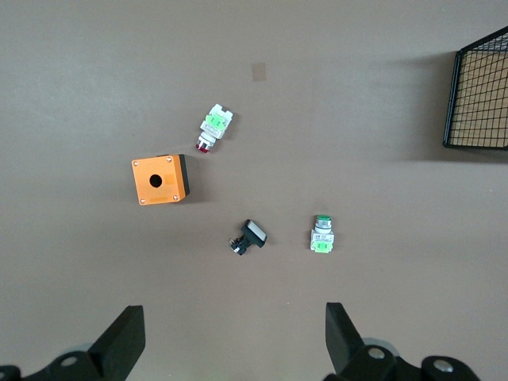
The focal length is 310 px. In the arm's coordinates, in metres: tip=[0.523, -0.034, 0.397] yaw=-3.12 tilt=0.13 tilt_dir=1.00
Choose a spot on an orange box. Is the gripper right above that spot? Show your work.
Orange box: at (161, 178)
Where the gripper would land: (267, 184)
Gap right in the image ≈ -0.169 m
Gap up in the image ≈ 0.021 m
Image right, in the arm's axes = (cos(yaw), sin(yaw)) = (cos(-3.12), sin(-3.12)) = (-1.000, -0.022)
Image up, in the arm's axes = (-sin(yaw), cos(yaw)) = (0.022, -1.000)
Move = gap right × image right + gap up × image up = -0.169 × (-1.000, -0.022) + 0.021 × (0.022, -1.000) = (0.169, -0.017) m
Target = tip + move = (0.523, -0.034) + (0.169, -0.017) = (0.692, -0.051) m
Length of the move = √(0.169² + (-0.017)²) = 0.170 m
Lined up (within 0.02 m)? 0.170 ≥ 0.02, so no
